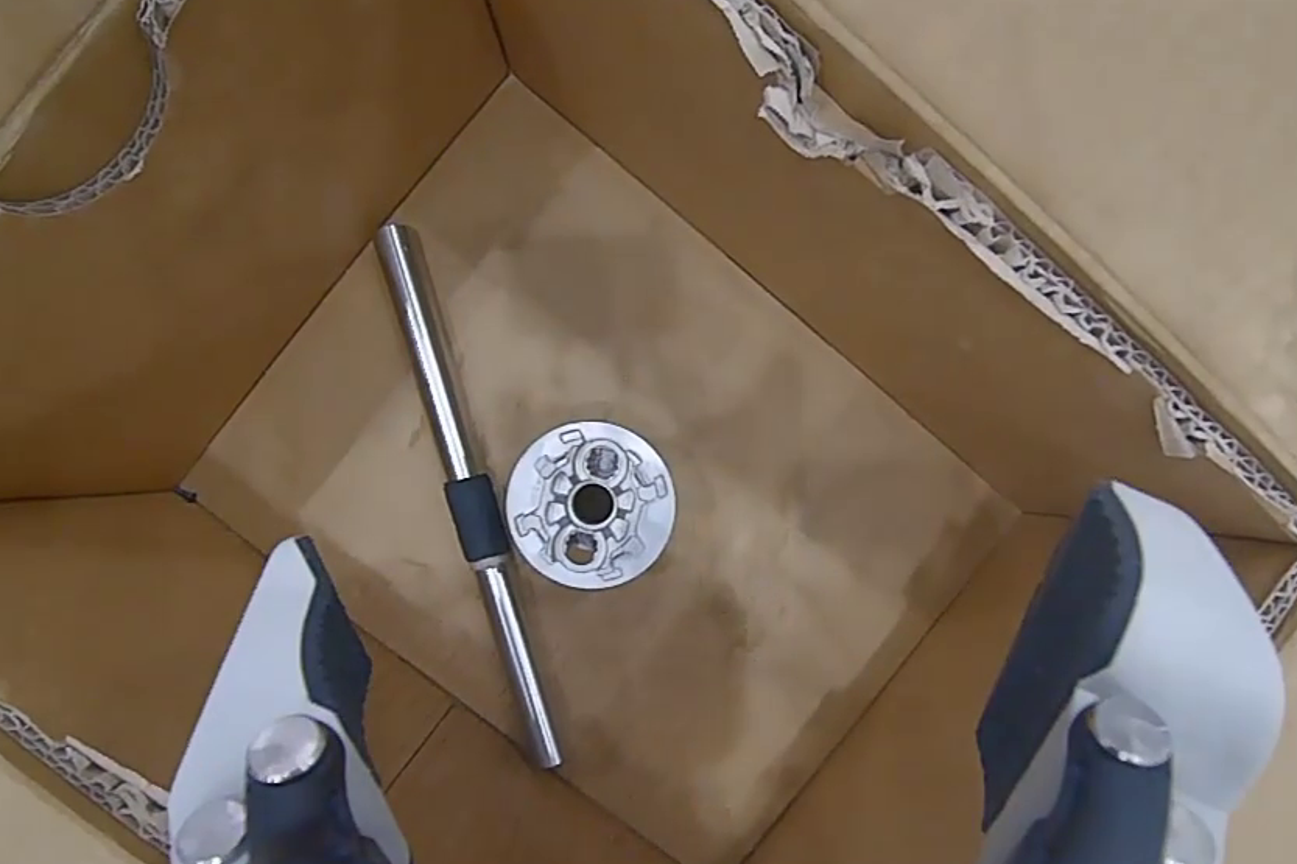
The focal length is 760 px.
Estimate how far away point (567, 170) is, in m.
0.31
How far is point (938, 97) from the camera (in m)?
0.15
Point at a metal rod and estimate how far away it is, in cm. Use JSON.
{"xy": [397, 248], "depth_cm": 29.8}
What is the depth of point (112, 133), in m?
0.17
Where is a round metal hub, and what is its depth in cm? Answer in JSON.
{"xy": [592, 505], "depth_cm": 27.0}
